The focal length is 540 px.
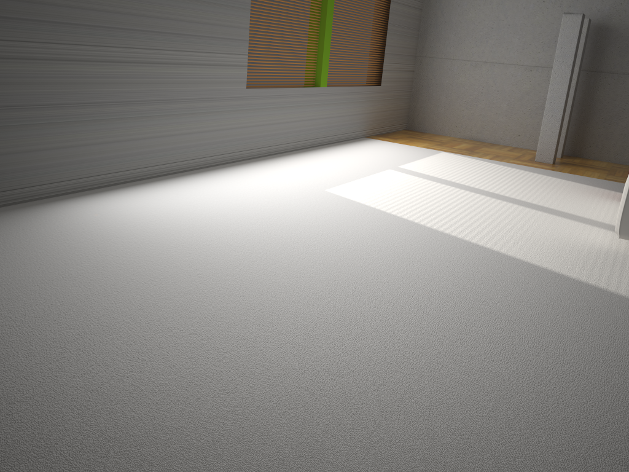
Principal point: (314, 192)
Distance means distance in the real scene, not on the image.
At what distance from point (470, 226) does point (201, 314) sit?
6.99 feet

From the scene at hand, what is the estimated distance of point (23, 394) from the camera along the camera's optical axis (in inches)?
63.8

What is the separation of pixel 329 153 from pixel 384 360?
3.99 metres

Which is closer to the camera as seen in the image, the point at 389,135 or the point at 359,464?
the point at 359,464

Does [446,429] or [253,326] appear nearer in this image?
[446,429]

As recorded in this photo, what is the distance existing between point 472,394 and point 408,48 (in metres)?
6.54

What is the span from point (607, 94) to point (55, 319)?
268 inches

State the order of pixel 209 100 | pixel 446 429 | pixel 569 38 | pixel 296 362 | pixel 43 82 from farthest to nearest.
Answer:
pixel 569 38
pixel 209 100
pixel 43 82
pixel 296 362
pixel 446 429

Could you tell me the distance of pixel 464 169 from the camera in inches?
221

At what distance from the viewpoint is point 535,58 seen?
713cm

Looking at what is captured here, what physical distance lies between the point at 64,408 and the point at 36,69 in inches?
91.8

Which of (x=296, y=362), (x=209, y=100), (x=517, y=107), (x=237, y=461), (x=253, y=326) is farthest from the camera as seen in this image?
(x=517, y=107)

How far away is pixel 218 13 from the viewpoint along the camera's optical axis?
440cm

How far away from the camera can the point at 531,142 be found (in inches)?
289

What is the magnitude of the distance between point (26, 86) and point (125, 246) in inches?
47.9

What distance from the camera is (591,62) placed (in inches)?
268

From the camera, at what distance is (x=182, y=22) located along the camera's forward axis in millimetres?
4099

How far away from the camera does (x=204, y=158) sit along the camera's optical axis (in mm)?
4616

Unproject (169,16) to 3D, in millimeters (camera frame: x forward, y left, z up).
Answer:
(3983, 1066, 1288)

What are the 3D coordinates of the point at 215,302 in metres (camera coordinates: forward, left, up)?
(2.29, 0.42, -0.46)

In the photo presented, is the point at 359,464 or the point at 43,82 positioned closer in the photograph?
the point at 359,464

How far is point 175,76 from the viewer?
164 inches

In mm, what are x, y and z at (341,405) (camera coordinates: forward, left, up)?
(1698, -85, -665)
